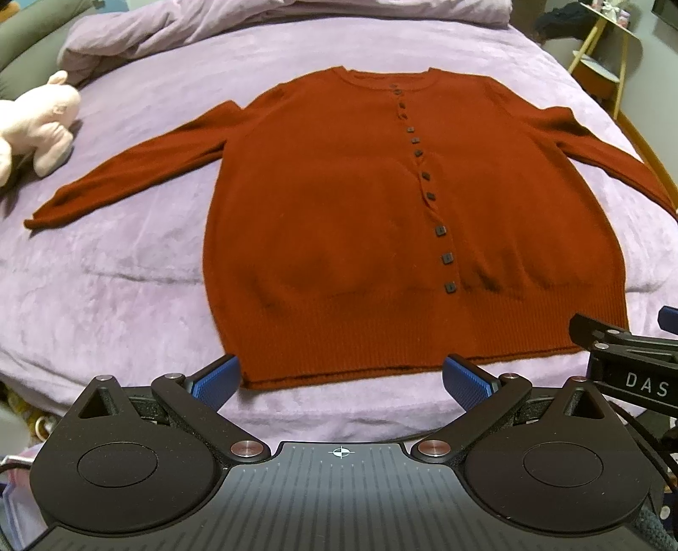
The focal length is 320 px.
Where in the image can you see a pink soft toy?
(38,123)

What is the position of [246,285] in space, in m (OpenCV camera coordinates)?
(-0.088, 0.006, 0.289)

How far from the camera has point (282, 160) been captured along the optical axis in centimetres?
35.5

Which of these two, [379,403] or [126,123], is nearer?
[379,403]

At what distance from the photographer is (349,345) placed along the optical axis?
26.7 cm

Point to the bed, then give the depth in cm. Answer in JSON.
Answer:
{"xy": [126, 296], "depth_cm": 29.7}

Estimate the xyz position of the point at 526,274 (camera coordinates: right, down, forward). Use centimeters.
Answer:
(19.0, -0.5, 28.2)

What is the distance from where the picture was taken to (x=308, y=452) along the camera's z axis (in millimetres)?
61

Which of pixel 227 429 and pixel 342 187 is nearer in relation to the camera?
pixel 227 429

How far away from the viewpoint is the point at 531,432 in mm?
59

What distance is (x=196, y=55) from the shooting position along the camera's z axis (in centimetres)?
63.6

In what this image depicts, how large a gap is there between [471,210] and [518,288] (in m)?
0.096

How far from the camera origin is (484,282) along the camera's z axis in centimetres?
28.0

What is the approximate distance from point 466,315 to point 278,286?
17.6cm

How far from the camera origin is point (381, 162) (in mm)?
344

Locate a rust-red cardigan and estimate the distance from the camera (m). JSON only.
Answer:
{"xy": [339, 221], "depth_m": 0.309}

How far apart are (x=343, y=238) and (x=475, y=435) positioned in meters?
0.250

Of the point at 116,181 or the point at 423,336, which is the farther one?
the point at 116,181

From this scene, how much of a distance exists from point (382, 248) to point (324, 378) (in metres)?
0.130

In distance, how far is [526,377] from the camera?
0.820 feet
